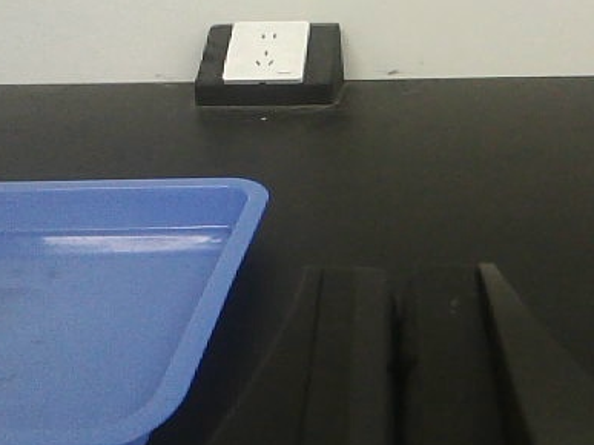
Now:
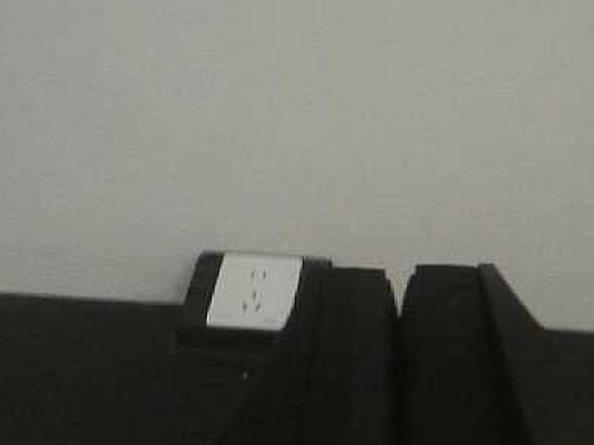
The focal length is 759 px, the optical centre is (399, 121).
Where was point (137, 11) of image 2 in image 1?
out of view
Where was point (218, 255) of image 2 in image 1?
[228, 25]
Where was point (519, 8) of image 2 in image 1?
out of view
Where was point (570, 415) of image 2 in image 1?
on the gripper
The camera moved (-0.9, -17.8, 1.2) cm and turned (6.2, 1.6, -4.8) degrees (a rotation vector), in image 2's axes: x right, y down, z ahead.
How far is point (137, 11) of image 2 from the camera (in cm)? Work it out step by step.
Match in image 1: out of view, so can't triangulate
Depth by eye ≈ 79.5 cm
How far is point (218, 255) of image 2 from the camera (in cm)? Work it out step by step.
Match in image 1: (228, 25)
Lens distortion: small
With the camera's turn undone = (228, 25) rotated by (-6.2, -1.6, 4.8) degrees = (212, 92)
Parallax in y = 92 - 255 = -163 px
Pixels from centre = 92 - 121 = -29 px
Depth = (focal length * move down - pixels from centre * move ahead) / parallax = (759 * (-17.8) - (-29) * 1.2) / (-163) = (-13510.2 - (-34.8)) / (-163) = -13475.4 / (-163) = 82.7 cm
